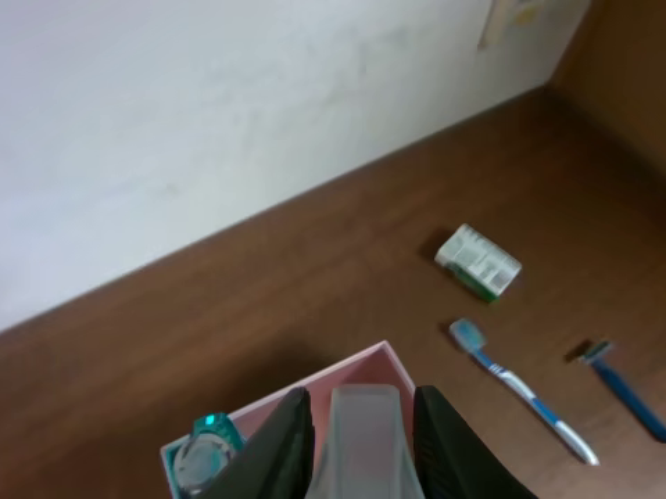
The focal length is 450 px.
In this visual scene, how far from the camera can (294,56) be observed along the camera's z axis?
0.42 meters

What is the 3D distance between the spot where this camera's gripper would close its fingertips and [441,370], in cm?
40.1

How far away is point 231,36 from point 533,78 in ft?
1.79

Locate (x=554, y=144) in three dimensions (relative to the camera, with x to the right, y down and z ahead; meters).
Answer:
(0.343, -0.162, 0.671)

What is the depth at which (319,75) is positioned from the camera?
0.46 meters

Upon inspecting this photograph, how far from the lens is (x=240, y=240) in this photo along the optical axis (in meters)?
0.55

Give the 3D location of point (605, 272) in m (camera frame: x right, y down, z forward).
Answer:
(0.346, 0.029, 0.544)

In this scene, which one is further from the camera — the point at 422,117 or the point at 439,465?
the point at 422,117

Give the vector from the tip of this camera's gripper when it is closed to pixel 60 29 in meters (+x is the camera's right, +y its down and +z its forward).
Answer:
(-0.185, -0.179, 0.214)

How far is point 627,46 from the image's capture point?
2.084ft

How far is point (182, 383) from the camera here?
1.492ft

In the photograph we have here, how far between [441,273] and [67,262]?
399 millimetres

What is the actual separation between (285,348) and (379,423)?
0.41m

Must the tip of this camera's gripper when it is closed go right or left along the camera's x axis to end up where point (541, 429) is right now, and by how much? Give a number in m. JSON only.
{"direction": "right", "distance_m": 0.205}

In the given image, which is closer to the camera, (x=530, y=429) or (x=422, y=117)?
(x=530, y=429)

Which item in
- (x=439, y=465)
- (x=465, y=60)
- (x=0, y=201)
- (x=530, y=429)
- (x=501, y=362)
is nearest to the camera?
(x=439, y=465)

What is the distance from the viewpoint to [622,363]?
1.565ft

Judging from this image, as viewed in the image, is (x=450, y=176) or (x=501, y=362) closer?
(x=501, y=362)

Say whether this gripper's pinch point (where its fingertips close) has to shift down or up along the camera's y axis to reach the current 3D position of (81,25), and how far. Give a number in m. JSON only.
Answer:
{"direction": "up", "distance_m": 0.184}

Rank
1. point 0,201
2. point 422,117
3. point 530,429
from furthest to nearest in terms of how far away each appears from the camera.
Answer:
point 422,117 → point 530,429 → point 0,201

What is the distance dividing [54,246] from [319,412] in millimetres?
295

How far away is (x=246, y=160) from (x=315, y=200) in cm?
12.4

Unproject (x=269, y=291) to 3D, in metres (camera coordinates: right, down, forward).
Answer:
(-0.070, 0.048, 0.514)

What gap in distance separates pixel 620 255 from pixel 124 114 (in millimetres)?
587

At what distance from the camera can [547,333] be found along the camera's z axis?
1.626 feet

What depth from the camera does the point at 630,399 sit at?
1.478ft

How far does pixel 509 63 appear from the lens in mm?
638
